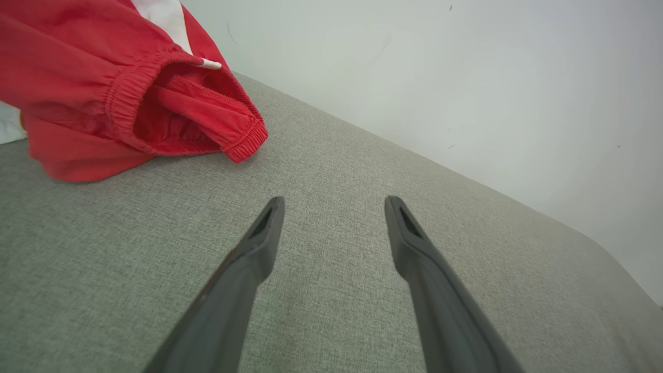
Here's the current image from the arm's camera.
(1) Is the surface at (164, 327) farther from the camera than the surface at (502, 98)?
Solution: no
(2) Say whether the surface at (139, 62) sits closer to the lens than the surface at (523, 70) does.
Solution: yes
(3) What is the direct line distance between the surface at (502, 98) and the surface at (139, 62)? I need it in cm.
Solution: approx. 61.6 cm
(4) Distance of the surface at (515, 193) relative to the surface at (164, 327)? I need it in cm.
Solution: approx. 76.5 cm
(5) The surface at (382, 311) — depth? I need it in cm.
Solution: approx. 17.1 cm
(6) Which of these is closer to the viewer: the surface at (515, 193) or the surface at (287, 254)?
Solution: the surface at (287, 254)
